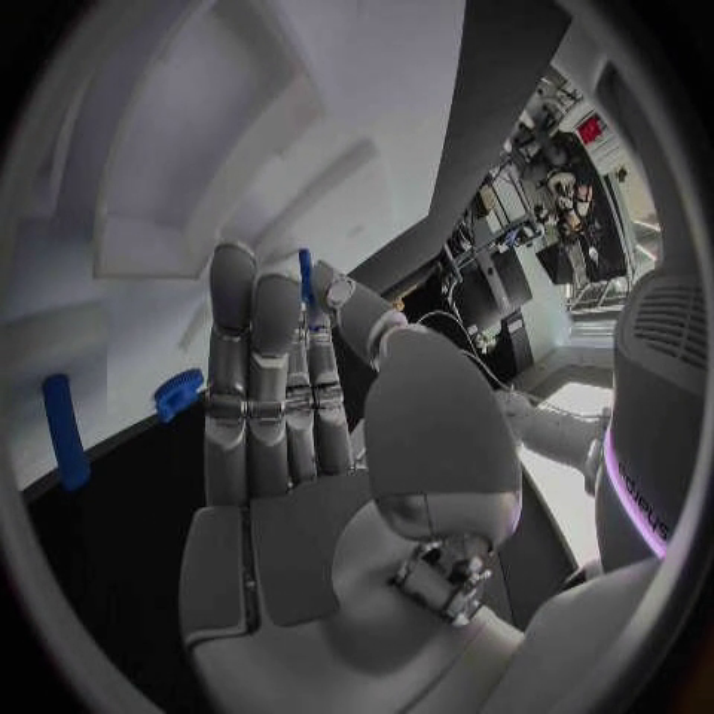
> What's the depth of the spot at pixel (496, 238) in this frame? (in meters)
0.94m
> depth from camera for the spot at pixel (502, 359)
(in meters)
2.81m
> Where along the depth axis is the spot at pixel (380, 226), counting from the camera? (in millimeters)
169mm
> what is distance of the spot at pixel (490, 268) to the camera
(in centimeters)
99cm
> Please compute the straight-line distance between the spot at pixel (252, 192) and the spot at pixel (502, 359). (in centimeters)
377cm
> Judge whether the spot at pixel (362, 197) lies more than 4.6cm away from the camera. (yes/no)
yes
